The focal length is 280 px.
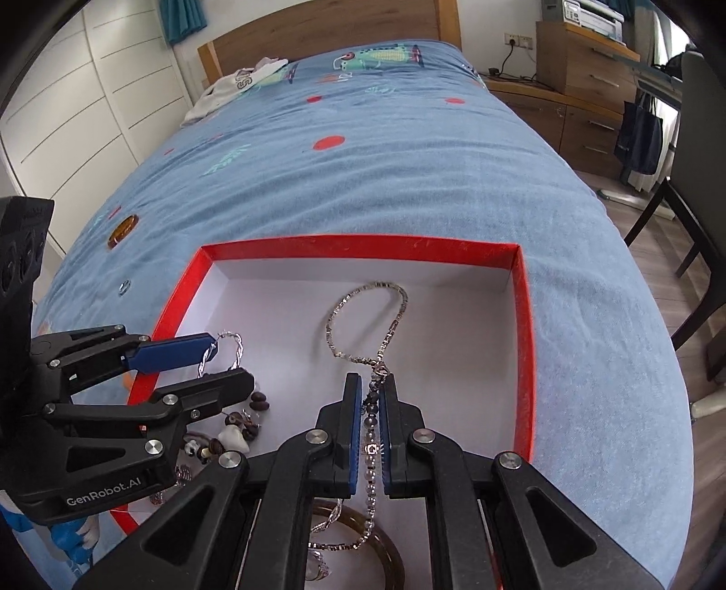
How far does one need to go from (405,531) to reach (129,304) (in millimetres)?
304

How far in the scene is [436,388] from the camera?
0.126 metres

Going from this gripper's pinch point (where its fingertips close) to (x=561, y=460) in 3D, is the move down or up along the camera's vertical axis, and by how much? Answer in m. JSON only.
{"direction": "down", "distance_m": 0.033}

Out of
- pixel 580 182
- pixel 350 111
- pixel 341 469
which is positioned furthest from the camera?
pixel 350 111

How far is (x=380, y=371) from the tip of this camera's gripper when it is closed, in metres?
0.009

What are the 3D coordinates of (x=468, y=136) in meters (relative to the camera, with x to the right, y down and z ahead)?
(0.126, -0.221, 0.291)

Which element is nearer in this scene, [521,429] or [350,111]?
[521,429]

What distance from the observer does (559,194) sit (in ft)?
0.676

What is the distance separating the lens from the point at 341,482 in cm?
6.4

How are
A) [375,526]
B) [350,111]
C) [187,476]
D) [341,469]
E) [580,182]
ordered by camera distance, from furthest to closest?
[350,111] > [580,182] > [187,476] > [375,526] > [341,469]

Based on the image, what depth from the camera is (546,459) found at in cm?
9.5

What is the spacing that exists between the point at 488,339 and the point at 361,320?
0.225 feet

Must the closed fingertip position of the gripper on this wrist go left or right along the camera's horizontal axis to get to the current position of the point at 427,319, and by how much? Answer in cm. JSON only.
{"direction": "right", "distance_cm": 2.9}

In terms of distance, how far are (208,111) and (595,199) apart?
1500 millimetres

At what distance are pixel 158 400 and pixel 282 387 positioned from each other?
0.068 metres

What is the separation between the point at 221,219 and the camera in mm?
257

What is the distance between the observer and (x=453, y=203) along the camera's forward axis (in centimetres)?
20.0

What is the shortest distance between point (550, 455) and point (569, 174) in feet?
1.027

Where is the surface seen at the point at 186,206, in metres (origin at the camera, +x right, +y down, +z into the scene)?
(-0.248, -0.140, 0.301)

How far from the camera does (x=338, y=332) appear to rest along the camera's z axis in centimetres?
15.4

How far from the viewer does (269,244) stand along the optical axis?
0.155 meters

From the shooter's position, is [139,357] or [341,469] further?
[139,357]

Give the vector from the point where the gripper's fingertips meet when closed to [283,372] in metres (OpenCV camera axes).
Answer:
(-0.048, -0.002, 0.018)

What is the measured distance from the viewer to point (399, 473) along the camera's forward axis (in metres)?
0.068

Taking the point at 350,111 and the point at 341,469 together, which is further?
the point at 350,111

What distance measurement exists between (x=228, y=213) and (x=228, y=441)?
23.5 centimetres

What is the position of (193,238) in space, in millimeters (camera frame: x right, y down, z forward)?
(-186, -75, 247)
